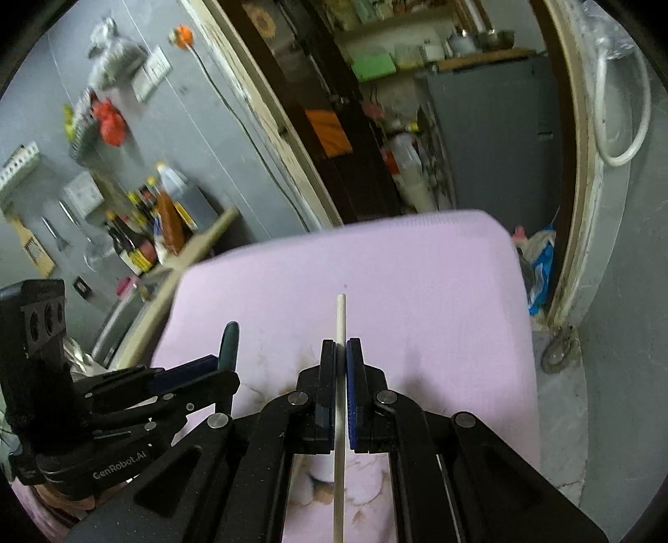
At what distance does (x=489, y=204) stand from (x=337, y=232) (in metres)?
0.823

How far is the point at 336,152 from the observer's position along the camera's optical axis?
1.274m

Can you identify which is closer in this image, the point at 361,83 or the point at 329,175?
the point at 329,175

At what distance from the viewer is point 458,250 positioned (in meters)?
0.230

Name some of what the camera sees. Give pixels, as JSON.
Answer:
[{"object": "thin pale chopstick", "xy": [340, 318]}]

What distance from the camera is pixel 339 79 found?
1.018 meters

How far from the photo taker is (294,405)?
74mm

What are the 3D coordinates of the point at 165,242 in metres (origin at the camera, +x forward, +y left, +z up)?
(0.660, 0.527, 0.122)

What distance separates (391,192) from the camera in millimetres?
1411

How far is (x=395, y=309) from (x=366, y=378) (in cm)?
14.6

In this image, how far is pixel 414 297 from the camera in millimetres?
223

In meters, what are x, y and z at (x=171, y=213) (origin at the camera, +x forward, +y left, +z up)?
(0.608, 0.471, 0.197)

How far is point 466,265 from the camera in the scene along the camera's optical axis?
0.215m

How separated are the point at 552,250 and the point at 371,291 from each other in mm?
838

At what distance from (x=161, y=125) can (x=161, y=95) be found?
0.098 meters

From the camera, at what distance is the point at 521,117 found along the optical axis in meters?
0.545

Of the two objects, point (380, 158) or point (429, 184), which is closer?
point (380, 158)

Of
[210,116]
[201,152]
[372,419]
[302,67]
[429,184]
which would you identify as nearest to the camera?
[372,419]
